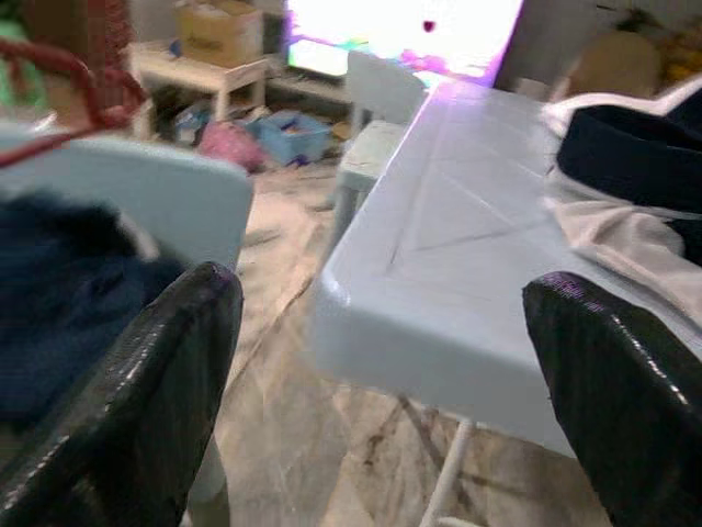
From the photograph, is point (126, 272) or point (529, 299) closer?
point (529, 299)

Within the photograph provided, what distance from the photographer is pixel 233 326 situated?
9.5 cm

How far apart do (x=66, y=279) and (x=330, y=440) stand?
764mm

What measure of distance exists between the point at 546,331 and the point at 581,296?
0.042 ft

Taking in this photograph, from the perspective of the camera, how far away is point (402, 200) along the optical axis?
0.858 feet

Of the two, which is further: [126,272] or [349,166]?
[349,166]

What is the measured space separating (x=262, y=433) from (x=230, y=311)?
956mm

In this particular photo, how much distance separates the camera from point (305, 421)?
1.004m

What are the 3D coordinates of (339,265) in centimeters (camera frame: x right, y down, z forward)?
(-0.5, 0.3, 19.0)

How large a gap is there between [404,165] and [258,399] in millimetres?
852

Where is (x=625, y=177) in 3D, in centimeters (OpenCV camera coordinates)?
(17.1, -5.0, 27.4)

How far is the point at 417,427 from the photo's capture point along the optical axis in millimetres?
1043

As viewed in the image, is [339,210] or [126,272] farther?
[339,210]

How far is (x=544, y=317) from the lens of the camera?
9.4 cm

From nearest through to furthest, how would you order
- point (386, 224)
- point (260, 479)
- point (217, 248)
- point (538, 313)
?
point (538, 313) → point (386, 224) → point (217, 248) → point (260, 479)

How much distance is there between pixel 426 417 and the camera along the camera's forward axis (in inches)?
42.14

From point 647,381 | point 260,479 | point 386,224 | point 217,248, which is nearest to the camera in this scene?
point 647,381

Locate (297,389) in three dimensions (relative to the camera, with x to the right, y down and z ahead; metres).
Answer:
(-0.130, 0.318, 1.074)

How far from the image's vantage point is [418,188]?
0.284 meters

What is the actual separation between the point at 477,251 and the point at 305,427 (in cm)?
87.3

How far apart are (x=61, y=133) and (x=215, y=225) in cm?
19.3

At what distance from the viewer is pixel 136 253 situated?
43.4 centimetres

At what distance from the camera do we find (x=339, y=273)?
185 millimetres
